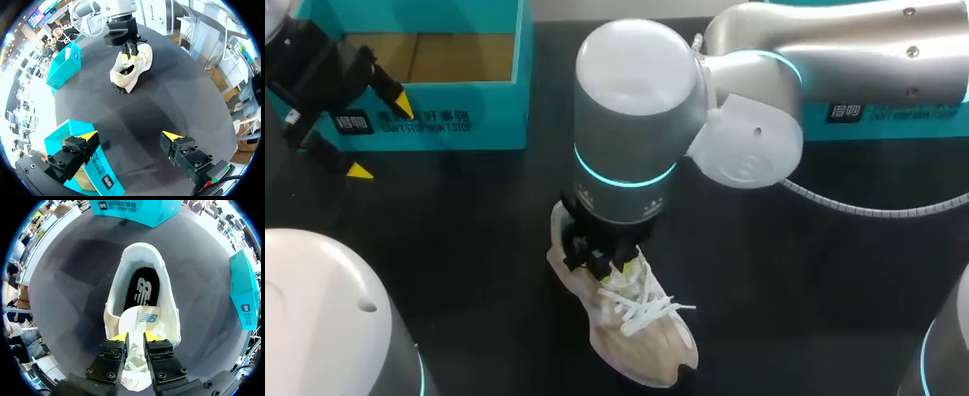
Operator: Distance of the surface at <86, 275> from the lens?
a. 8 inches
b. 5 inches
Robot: a
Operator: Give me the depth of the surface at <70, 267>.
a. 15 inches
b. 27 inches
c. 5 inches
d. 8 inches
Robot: d
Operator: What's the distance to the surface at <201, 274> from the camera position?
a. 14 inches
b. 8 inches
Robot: b
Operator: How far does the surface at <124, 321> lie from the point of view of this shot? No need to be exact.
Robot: 4 inches.
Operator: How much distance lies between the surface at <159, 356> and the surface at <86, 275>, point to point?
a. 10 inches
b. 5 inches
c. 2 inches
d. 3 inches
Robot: a
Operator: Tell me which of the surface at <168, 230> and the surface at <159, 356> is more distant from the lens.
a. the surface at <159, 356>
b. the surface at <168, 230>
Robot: b
